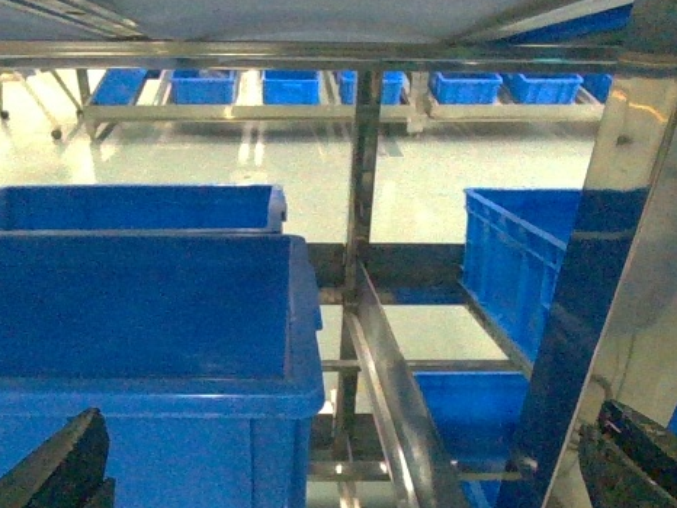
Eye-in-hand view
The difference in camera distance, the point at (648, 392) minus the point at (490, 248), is -66.6 centimeters.
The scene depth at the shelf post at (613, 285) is 21.8 centimeters.
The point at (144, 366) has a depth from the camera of 63.7 centimeters.
